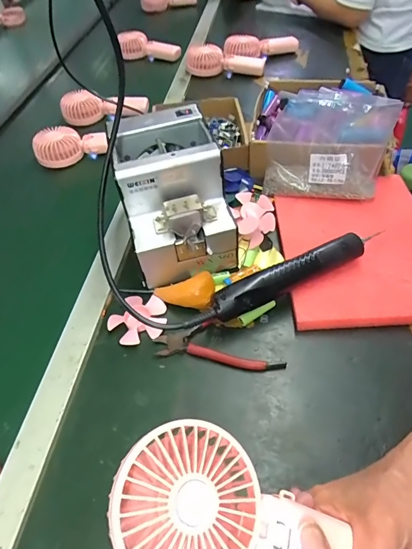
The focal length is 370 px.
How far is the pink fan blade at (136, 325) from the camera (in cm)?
45.7
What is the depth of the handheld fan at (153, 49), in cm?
98.5
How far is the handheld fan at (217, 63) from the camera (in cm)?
85.3
